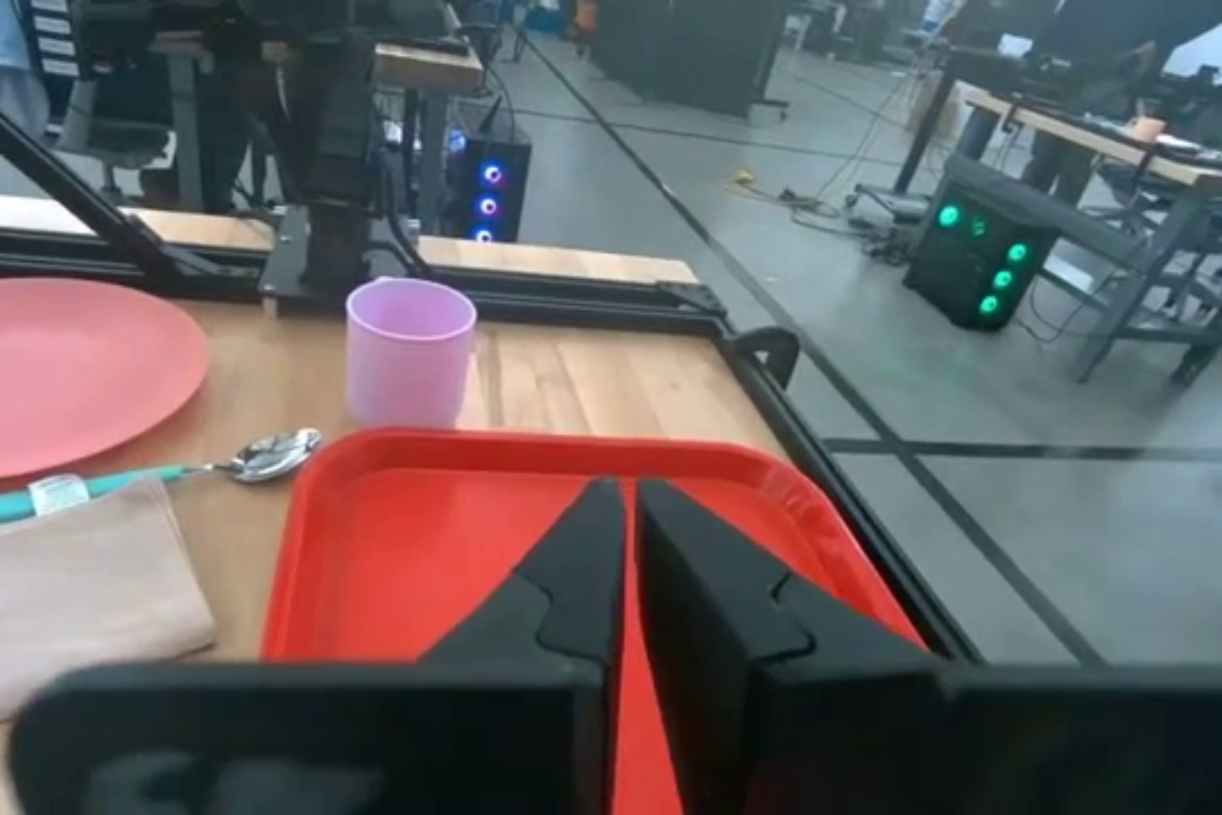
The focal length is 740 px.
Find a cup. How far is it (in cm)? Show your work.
Location: (408, 315)
Endpoints: (411, 279), (411, 426)
Apparent span = 426 − 279 = 147 px
Physical span ≈ 10.9 cm
Distance from the camera = focal length × physical span ÷ apparent span = 740 × 10.9 ÷ 147 = 54.9 cm
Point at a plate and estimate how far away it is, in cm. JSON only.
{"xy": [5, 374], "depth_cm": 50.2}
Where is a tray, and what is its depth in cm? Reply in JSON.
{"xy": [422, 508], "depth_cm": 46.3}
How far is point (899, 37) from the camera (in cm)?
472.2
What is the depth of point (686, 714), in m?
0.08
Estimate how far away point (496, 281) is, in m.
0.72
